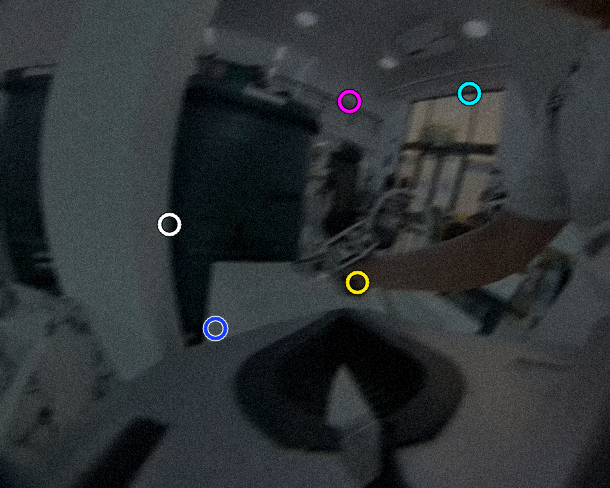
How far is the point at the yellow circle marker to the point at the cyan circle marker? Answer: 6308 millimeters
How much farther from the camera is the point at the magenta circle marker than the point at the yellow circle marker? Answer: 4345 millimeters
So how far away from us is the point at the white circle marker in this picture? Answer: 500 millimeters
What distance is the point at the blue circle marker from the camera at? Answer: 352 millimeters
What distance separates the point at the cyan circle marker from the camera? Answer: 2911 millimeters
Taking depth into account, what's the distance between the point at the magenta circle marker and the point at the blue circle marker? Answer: 6507 millimeters
